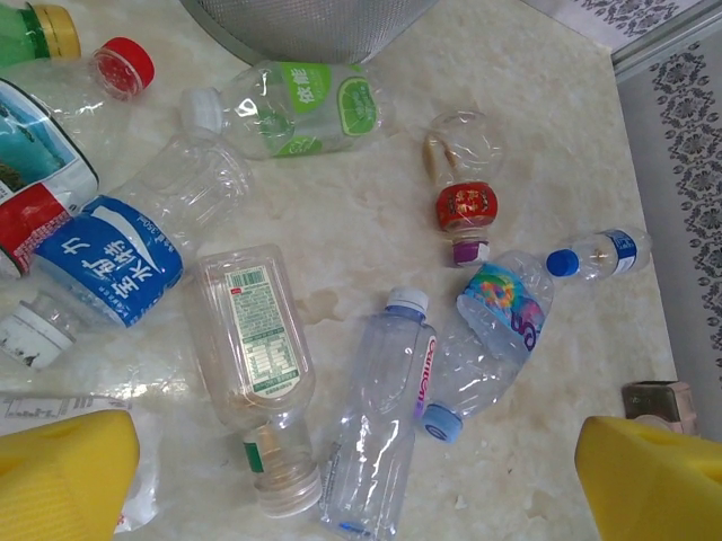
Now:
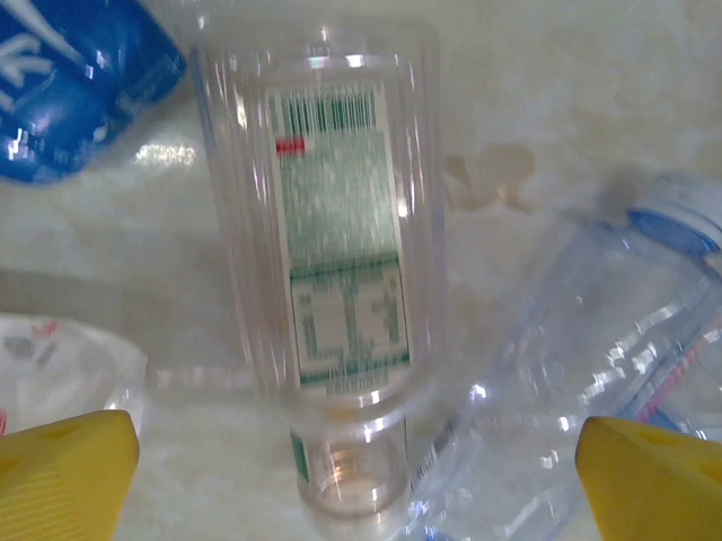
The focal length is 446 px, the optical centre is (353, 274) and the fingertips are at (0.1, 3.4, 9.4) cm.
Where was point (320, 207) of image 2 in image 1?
[250, 313]
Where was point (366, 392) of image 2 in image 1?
[283, 392]
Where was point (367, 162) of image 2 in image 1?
[264, 294]
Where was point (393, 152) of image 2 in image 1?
[273, 289]
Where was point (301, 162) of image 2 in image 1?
[241, 296]
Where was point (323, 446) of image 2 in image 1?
[267, 437]
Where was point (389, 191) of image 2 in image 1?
[275, 303]
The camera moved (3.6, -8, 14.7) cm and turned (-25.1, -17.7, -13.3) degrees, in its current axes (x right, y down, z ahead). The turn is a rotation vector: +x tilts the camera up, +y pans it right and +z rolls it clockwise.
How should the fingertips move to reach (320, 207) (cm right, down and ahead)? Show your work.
Same point in image 1: (250, 313)
Lens distortion: small
Corrected for the turn = (250, 313) rotated by (25.1, 17.7, 13.3) degrees = (406, 102)
Disparity in y = 102 - 207 = -105 px
Pixels from centre = 102 - 274 = -172 px
Depth = (focal length · move down - pixels from centre · move ahead) / disparity = (446 · (-8) - (-172) · 14.7) / (-105) = (-3568 - (-2528.4)) / (-105) = -1039.6 / (-105) = 9.9 cm
Right of the camera = (x - centre x) · depth / focal length = (320 - 353) · 9.9 / 446 = -0.7 cm
Down from the camera = (y - centre y) · depth / focal length = (207 - 274) · 9.9 / 446 = -1.5 cm
From the fingertips = (right, down, depth) - fingertips = (-0.7, -1.5, 9.9) - (0.1, 3.4, 9.4) = (-0.8, -4.9, 0.5) cm
Between the fingers? no
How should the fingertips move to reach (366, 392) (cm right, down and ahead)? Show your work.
Same point in image 1: (283, 392)
Lens distortion: small
Corrected for the turn = (283, 392) rotated by (25.1, 17.7, 13.3) degrees = (421, 190)
Disparity in y = 190 - 392 = -202 px
Pixels from centre = 190 - 274 = -84 px
Depth = (focal length · move down - pixels from centre · move ahead) / disparity = (446 · (-8) - (-84) · 14.7) / (-202) = (-3568 - (-1234.8)) / (-202) = -2333.2 / (-202) = 11.6 cm
Right of the camera = (x - centre x) · depth / focal length = (366 - 353) · 11.6 / 446 = 0.3 cm
Down from the camera = (y - centre y) · depth / focal length = (392 - 274) · 11.6 / 446 = 3.1 cm
From the fingertips = (right, down, depth) - fingertips = (0.3, 3.1, 11.6) - (0.1, 3.4, 9.4) = (0.2, -0.3, 2.2) cm
Between the fingers? no
